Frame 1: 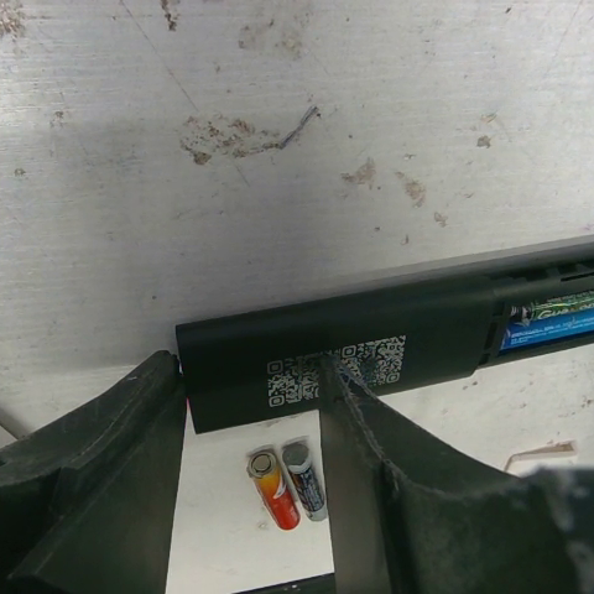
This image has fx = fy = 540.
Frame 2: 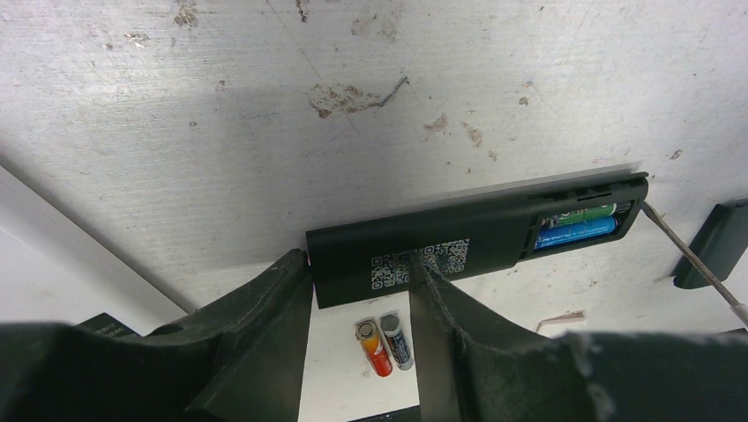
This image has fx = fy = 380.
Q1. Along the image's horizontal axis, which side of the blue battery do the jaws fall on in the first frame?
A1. Left.

